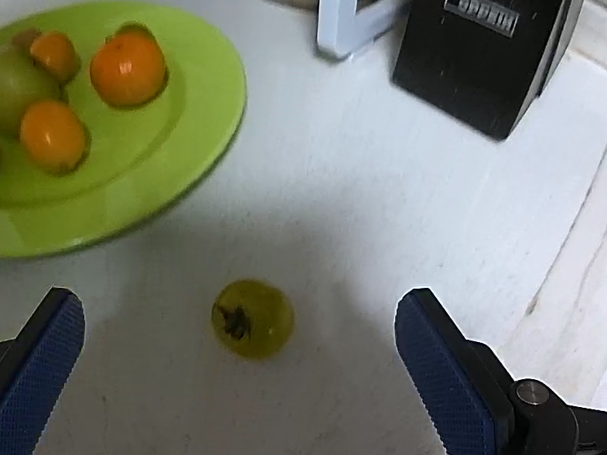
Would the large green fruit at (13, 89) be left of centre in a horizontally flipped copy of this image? no
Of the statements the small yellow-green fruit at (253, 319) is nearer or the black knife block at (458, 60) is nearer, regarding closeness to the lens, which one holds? the small yellow-green fruit is nearer
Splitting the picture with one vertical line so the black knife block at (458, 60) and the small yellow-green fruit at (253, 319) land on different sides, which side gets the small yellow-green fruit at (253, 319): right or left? left
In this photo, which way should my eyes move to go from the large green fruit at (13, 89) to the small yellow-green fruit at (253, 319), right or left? right
